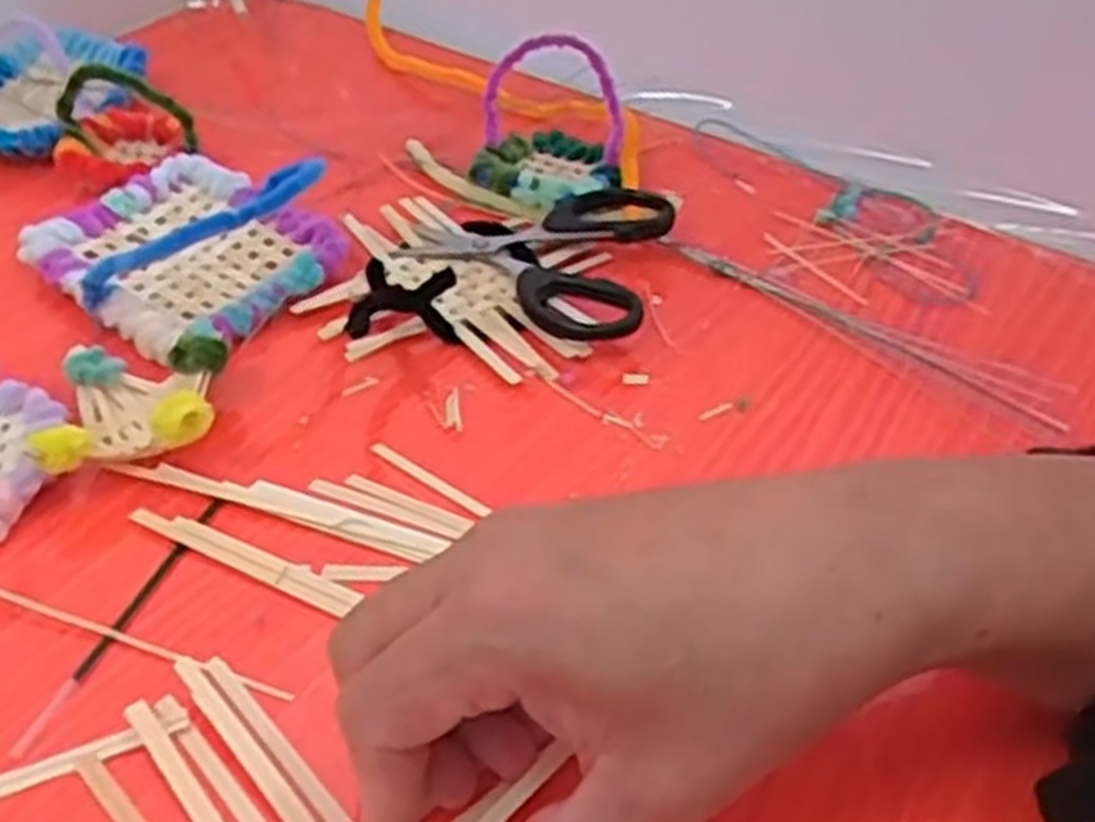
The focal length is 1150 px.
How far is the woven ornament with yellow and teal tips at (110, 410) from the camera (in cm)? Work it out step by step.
Edge pixels: (34, 431), (208, 431)
Real size ≈ 5.6 cm
Apparent size = 208 − 34 = 174 px
Depth = focal length × real size ÷ apparent size = 1150 × 5.6 ÷ 174 = 37.0 cm
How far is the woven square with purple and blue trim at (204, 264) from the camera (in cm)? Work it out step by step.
Edge pixels: (18, 250), (349, 250)
Real size ≈ 12.5 cm
Apparent size = 349 − 18 = 331 px
Depth = focal length × real size ÷ apparent size = 1150 × 12.5 ÷ 331 = 43.4 cm
